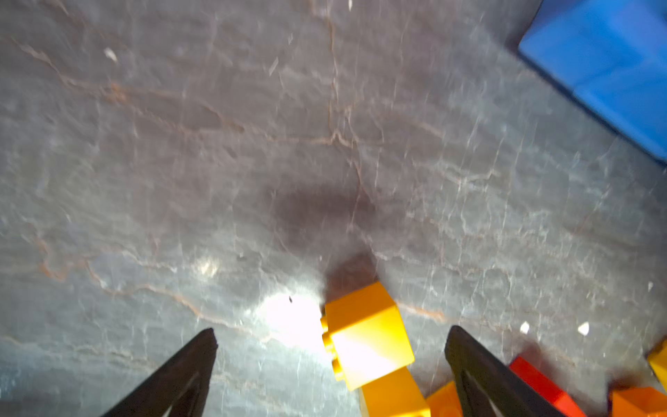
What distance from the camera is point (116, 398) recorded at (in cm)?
14.2

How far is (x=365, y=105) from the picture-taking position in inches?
5.69

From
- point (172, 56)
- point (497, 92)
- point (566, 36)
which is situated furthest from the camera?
point (497, 92)

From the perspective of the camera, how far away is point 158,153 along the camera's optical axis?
13.5 cm

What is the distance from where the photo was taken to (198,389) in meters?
0.084

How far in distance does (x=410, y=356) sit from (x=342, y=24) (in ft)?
0.592

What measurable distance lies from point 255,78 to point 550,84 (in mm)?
190

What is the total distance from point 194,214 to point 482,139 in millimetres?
186

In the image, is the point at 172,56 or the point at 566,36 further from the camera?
the point at 172,56

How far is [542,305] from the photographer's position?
0.168 metres

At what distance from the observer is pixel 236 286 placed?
145 millimetres

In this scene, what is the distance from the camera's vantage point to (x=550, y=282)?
167mm

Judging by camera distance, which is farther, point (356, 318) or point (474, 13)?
point (474, 13)

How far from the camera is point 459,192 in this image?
0.155 metres

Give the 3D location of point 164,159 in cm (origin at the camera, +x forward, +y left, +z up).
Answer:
(13.5, 9.6, 2.6)

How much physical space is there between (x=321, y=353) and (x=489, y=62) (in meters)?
0.207

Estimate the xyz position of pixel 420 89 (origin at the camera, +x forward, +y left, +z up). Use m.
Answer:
(0.147, -0.056, 0.069)

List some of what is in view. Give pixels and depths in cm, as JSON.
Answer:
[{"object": "yellow lego", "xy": [368, 336], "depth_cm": 12.2}]
